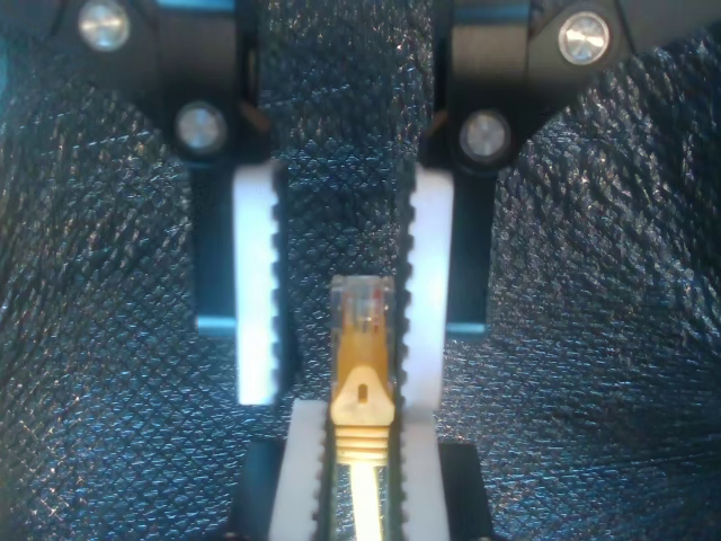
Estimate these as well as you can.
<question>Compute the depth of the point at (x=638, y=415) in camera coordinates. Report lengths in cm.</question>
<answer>About 43.9 cm.</answer>
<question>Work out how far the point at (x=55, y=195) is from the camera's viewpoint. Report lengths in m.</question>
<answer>About 0.439 m.</answer>
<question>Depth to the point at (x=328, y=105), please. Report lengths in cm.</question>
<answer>About 44.2 cm.</answer>
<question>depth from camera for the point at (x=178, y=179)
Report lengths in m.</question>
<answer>About 0.440 m.</answer>
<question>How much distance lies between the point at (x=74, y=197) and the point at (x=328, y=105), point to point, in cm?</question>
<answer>About 17.1 cm.</answer>
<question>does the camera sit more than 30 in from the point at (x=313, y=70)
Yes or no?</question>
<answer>No.</answer>
